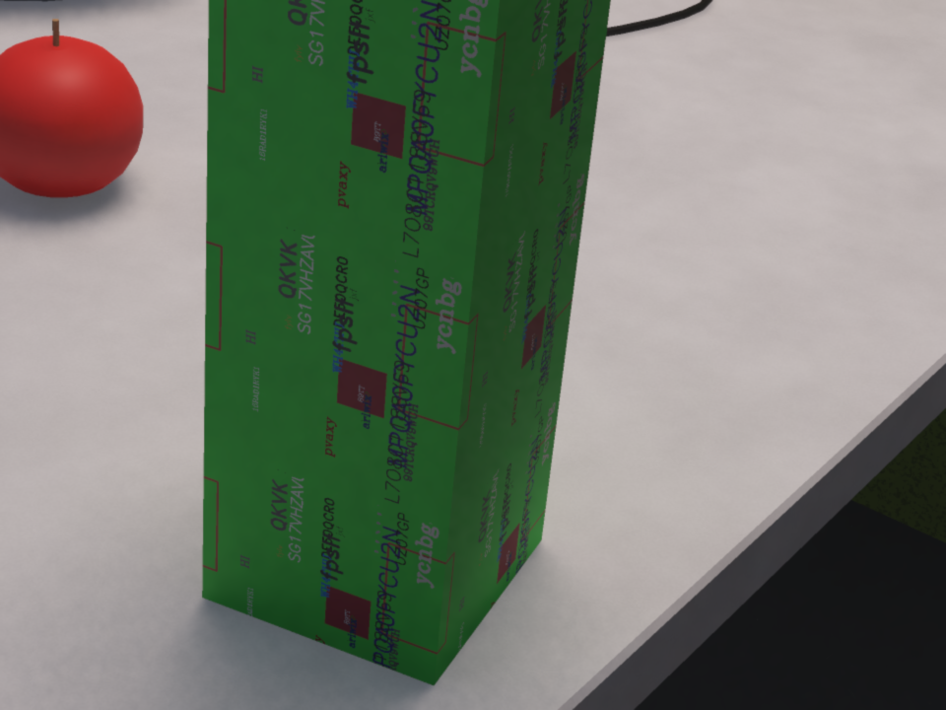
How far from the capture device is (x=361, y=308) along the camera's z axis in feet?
1.563

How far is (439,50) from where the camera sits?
43.3 centimetres

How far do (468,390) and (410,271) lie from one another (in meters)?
0.035

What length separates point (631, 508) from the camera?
60.4 cm

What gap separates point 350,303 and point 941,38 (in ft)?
1.860

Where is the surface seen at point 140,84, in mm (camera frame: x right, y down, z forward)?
(-144, -117, 837)

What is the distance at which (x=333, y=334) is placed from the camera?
1.588ft

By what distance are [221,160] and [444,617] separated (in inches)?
5.39

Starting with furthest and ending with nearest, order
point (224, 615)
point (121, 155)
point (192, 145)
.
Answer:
point (192, 145) > point (121, 155) > point (224, 615)

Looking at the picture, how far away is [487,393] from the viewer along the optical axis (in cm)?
49.4

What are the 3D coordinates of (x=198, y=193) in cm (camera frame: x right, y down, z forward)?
(-10.8, -6.3, 75.6)

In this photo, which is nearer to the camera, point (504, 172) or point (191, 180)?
point (504, 172)

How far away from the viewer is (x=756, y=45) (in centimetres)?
93.1

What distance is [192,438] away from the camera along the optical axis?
0.616 meters

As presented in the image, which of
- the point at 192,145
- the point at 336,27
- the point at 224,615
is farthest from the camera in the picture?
the point at 192,145

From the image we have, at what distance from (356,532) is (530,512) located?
7.1cm

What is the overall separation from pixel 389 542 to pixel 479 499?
1.05 inches

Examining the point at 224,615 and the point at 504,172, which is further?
the point at 224,615

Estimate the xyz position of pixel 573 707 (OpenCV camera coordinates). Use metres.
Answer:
(0.027, 0.096, 0.527)

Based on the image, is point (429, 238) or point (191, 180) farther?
point (191, 180)

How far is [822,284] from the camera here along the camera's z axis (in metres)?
0.736

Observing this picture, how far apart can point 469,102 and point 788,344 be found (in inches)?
11.40

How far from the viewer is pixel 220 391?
20.06 inches
